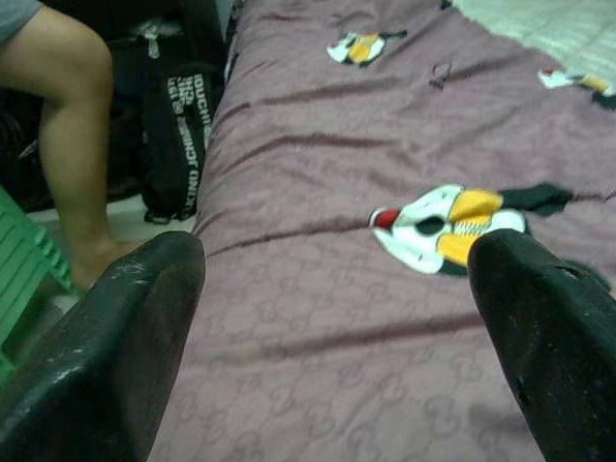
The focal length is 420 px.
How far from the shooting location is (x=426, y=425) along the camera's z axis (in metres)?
0.170

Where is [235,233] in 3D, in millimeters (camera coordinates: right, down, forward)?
(-56, 2, 322)

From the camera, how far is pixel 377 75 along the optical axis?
1.705 ft

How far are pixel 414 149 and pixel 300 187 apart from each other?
0.111 metres

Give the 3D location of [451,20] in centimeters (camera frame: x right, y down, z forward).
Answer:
(25.0, -36.9, 72.8)

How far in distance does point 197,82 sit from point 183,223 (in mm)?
347

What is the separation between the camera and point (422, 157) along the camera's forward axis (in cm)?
36.2

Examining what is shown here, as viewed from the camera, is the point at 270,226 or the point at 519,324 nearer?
the point at 519,324

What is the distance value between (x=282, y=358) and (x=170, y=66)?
0.980m

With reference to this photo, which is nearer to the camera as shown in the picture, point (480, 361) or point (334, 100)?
point (480, 361)

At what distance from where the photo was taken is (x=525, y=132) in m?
0.377

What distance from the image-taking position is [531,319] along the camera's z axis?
0.074 m

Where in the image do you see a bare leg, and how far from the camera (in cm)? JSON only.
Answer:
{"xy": [78, 146], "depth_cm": 73.6}

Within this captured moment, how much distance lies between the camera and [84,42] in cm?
67.6

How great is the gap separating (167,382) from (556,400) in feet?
0.224

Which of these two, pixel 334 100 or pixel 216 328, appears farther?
pixel 334 100

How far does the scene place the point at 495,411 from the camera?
171 millimetres

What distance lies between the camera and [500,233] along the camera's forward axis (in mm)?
91
